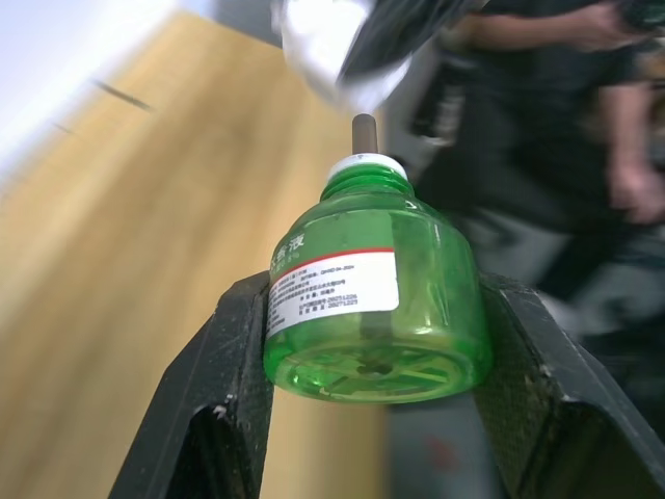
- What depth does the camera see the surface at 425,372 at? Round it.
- Depth: 7 cm.
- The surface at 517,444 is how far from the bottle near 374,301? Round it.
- Around 3 cm.
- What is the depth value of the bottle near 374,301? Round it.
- Roughly 6 cm.
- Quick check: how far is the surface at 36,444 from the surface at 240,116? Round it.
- Best guess: 34 cm.
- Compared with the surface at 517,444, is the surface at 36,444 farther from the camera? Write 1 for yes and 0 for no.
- 1
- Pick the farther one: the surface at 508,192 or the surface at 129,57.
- I think the surface at 508,192.
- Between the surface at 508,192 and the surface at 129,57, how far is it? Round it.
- About 79 cm apart.
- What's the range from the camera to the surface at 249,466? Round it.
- Around 6 cm.
